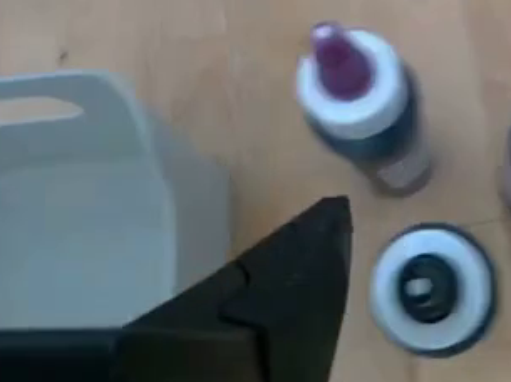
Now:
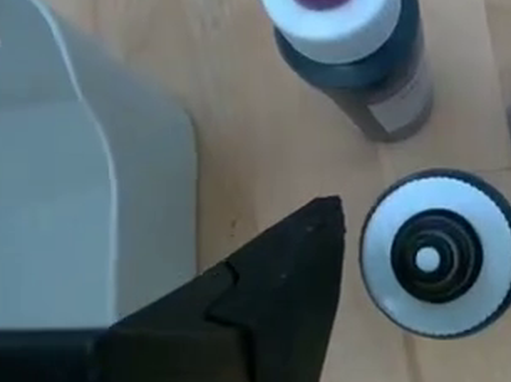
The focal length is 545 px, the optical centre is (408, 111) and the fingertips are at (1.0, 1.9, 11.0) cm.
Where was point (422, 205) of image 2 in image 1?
[417, 250]
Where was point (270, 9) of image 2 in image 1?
[303, 99]
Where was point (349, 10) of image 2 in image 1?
[365, 102]
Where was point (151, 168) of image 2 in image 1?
[198, 214]
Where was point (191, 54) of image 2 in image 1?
[229, 118]
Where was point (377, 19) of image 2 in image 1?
[387, 107]
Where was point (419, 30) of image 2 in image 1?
[420, 112]
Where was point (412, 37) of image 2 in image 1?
[414, 118]
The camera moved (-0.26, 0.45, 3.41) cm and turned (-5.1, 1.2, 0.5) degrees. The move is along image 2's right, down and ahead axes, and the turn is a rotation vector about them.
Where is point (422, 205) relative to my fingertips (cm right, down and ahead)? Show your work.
Same point in image 1: (417, 250)
Lens distortion: small
With the camera's turn undone = (417, 250) rotated by (5.1, -1.2, -0.5) degrees = (406, 199)
Shift in x = 406 − 422 = -16 px
Pixels from centre = 406 − 408 = -2 px
Depth = (focal length × move right − pixels from centre × move ahead) ÷ shift = (545 × (-0.26) − (-2) × 3.41) ÷ (-16) = (-141.7 − (-6.82)) ÷ (-16) = -134.88 ÷ (-16) = 8.4 cm
Right of the camera = (x − centre x) × depth ÷ focal length = (422 − 408) × 8.4 ÷ 545 = 0.2 cm
Down from the camera = (y − centre y) × depth ÷ focal length = (205 − 111) × 8.4 ÷ 545 = 1.4 cm
Offset = (right, down, depth) − fingertips = (0.2, 1.4, 8.4) − (1.0, 1.9, 11.0) = (-0.8, -0.5, -2.6) cm
Between the fingers? maybe
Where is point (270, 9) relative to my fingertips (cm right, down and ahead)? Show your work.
Same point in image 1: (303, 99)
Lens distortion: small
With the camera's turn undone = (303, 99) rotated by (5.1, -1.2, -0.5) degrees = (290, 51)
Shift in y = 51 − 9 = 42 px
Pixels from centre = 51 − 111 = -60 px
Depth = (focal length × move down − pixels from centre × move ahead) ÷ shift = (545 × 0.45 − (-60) × 3.41) ÷ 42 = (245.25 − (-204.6)) ÷ 42 = 449.85 ÷ 42 = 10.7 cm
Right of the camera = (x − centre x) × depth ÷ focal length = (270 − 408) × 10.7 ÷ 545 = -2.7 cm
Down from the camera = (y − centre y) × depth ÷ focal length = (9 − 111) × 10.7 ÷ 545 = -2.0 cm
Offset = (right, down, depth) − fingertips = (-2.7, -2.0, 10.7) − (1.0, 1.9, 11.0) = (-3.7, -3.9, -0.3) cm
Between the fingers? no
